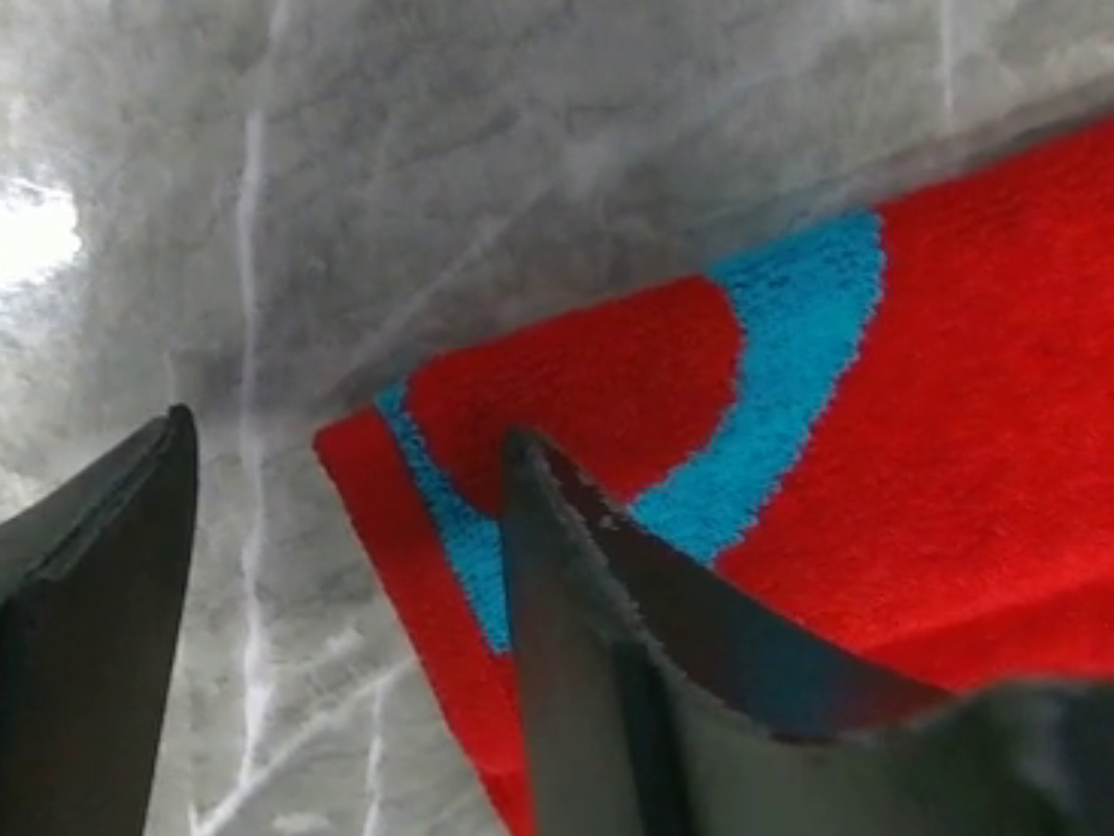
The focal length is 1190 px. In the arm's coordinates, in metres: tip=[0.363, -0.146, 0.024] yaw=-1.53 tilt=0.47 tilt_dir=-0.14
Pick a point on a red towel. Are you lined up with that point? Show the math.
Red towel: at (1024, 419)
Going straight down, the gripper lands at: (342, 409)
Error right in the image: about 0.094 m
Error up in the image: about -0.003 m
Image right, in the arm's axes = (cos(yaw), sin(yaw)) = (cos(-1.53), sin(-1.53)) = (0.041, -0.999)
Image up, in the arm's axes = (-sin(yaw), cos(yaw)) = (0.999, 0.041)
Move = error right * image right + error up * image up = 0.094 * (0.041, -0.999) + (-0.003) * (0.999, 0.041) = (0.001, -0.094) m
New position = tip + move = (0.363, -0.146) + (0.001, -0.094) = (0.364, -0.240) m
Distance to move = sqrt(0.001^2 + (-0.094)^2) = 0.094 m
Lined up (within 0.02 m)? 0.094 >= 0.02, so no
